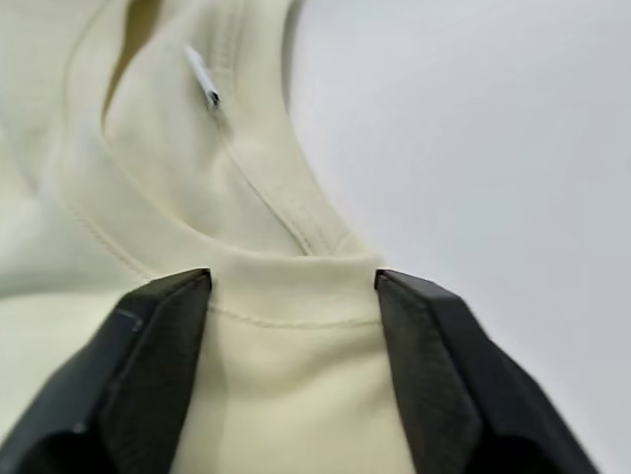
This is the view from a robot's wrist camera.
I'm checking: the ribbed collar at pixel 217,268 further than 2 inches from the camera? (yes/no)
yes
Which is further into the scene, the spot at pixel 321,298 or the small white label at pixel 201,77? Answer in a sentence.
Between the spot at pixel 321,298 and the small white label at pixel 201,77, the greater distance from the camera belongs to the small white label at pixel 201,77.
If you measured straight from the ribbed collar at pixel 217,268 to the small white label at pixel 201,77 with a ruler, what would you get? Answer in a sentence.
distance from the ribbed collar at pixel 217,268 to the small white label at pixel 201,77 is roughly 2.7 inches
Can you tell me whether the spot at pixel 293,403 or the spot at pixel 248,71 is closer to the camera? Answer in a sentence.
From the camera's viewpoint, the closer of the spot at pixel 293,403 and the spot at pixel 248,71 is the spot at pixel 293,403.
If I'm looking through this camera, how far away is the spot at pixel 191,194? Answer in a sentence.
In this image, the depth of the spot at pixel 191,194 is roughly 4.3 inches.
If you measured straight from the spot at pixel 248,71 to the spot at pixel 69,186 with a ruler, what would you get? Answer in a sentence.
The actual distance between the spot at pixel 248,71 and the spot at pixel 69,186 is close to 2.9 inches.
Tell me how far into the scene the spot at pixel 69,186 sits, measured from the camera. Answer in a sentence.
Seen from the camera, the spot at pixel 69,186 lies at a depth of 4.3 inches.
